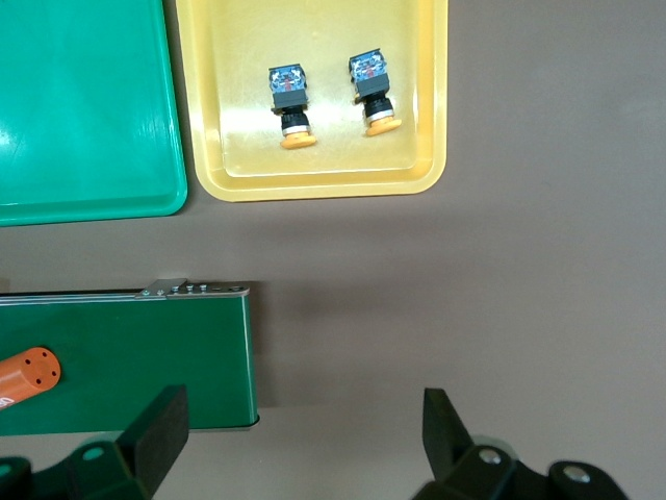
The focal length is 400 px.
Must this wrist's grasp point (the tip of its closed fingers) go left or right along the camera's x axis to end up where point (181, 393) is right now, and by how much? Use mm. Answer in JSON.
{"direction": "left", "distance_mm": 45}

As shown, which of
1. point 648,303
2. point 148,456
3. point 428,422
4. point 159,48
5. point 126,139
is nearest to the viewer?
point 148,456

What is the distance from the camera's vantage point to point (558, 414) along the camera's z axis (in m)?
0.524

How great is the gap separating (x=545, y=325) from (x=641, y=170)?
0.689 ft

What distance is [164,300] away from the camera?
0.411m

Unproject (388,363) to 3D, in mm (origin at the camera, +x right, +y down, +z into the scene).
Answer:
(66, 139, 503)

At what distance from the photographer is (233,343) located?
0.425m

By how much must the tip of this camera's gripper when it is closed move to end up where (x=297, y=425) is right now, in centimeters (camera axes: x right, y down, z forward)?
(-3.9, 16.5, 35.6)

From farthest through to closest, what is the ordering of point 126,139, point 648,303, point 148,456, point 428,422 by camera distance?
1. point 648,303
2. point 126,139
3. point 428,422
4. point 148,456

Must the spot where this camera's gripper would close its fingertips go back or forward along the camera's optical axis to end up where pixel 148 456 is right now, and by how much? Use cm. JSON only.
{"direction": "back", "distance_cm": 4.6}

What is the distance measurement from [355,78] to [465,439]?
0.372 metres

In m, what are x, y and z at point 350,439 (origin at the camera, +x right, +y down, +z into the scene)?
(0.019, 0.245, 0.525)

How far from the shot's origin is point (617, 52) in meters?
0.431

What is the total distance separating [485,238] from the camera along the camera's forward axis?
1.547ft

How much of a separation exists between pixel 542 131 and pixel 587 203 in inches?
3.99

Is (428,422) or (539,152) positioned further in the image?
(539,152)

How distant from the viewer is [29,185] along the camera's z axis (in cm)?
44.9

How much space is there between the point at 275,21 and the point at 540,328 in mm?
470

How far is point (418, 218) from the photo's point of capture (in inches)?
18.32

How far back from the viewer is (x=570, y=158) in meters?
0.454

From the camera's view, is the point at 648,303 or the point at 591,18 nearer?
the point at 591,18

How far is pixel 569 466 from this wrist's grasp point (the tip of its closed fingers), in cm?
9.5

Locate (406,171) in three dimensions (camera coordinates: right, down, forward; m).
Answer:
(0.079, -0.090, 0.452)

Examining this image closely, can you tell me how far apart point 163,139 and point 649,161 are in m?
0.550

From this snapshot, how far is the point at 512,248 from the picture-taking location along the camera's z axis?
47.5 centimetres

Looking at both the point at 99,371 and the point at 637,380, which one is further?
the point at 637,380

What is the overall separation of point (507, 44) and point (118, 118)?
1.405 ft
